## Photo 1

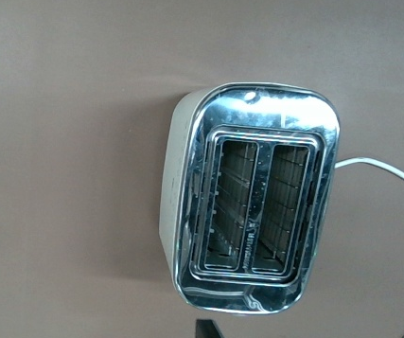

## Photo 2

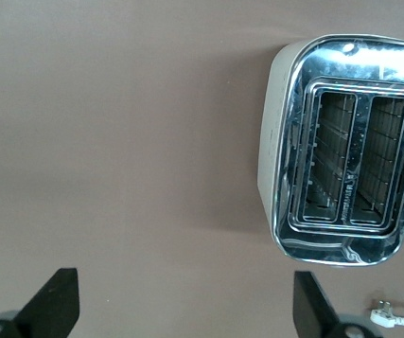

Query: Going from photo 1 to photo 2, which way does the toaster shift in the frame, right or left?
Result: right
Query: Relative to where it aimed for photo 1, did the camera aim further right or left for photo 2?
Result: left
